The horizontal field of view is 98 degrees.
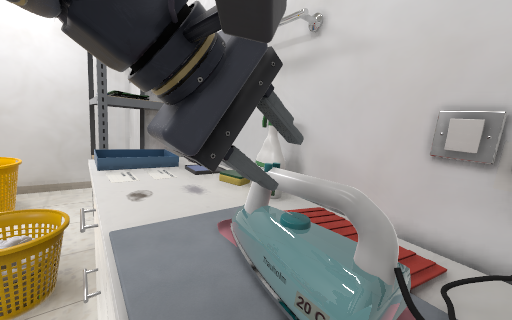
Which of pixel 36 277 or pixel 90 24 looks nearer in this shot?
pixel 90 24

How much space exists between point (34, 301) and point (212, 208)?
1.32 m

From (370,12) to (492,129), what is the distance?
34.8 centimetres

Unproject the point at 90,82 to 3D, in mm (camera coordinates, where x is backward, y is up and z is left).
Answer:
(-1962, 686, 1464)

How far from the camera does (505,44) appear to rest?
1.154ft

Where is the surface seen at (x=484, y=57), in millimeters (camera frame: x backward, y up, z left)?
(-370, 171, -382)

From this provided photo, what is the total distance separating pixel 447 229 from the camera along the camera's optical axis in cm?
41.6

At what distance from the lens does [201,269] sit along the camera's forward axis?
1.002 ft

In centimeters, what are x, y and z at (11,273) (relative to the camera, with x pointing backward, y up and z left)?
(-100.5, -51.5, 110.9)

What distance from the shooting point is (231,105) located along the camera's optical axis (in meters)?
0.17

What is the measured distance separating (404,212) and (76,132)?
3.39 m

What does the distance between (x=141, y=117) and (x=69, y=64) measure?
1223mm

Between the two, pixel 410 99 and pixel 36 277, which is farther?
pixel 36 277

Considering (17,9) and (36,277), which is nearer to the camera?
(36,277)

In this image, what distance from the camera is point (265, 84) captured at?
0.18 meters

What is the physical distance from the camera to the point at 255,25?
8.9 cm

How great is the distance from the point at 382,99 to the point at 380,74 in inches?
2.23

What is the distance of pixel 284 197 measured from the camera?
0.66m

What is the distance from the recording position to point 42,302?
1168 mm

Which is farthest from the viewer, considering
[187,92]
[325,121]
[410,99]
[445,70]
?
[325,121]

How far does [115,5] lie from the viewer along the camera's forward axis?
112 mm

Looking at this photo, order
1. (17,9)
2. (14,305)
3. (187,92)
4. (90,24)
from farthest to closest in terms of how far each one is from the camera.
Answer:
(17,9) → (14,305) → (187,92) → (90,24)

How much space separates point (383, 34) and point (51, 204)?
311.8 cm
